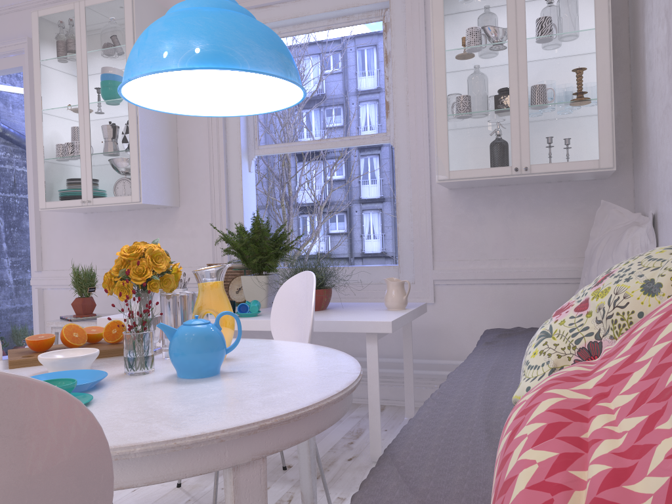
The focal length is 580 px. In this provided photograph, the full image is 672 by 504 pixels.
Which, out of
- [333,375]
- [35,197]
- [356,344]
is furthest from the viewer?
[35,197]

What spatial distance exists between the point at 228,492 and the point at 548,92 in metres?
2.39

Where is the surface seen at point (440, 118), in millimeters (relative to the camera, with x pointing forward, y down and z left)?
(2912, -668, -521)

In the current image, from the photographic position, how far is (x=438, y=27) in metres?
2.90

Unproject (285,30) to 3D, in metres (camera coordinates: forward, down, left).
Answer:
(3.77, -1.43, 0.32)

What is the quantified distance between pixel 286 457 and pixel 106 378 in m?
1.36

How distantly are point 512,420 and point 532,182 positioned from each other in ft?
8.30

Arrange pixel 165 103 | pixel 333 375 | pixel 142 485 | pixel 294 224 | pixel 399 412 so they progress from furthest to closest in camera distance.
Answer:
pixel 294 224 → pixel 399 412 → pixel 165 103 → pixel 333 375 → pixel 142 485

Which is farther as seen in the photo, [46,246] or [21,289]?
[21,289]

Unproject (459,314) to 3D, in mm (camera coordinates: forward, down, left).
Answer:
(3293, 355, -700)

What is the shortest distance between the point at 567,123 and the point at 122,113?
255cm

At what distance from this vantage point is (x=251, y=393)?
4.05 feet

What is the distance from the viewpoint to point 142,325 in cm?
152

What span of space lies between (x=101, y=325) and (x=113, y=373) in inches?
59.8

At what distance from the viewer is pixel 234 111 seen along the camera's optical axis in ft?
6.81

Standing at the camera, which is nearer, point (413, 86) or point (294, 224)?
point (413, 86)

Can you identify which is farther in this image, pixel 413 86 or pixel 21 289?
pixel 21 289

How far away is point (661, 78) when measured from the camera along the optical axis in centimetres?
220

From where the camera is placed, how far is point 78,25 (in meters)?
3.68

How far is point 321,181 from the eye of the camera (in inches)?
281

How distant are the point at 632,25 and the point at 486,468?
8.51 ft

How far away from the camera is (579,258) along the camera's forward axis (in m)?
3.07

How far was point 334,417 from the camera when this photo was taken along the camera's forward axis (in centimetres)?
125
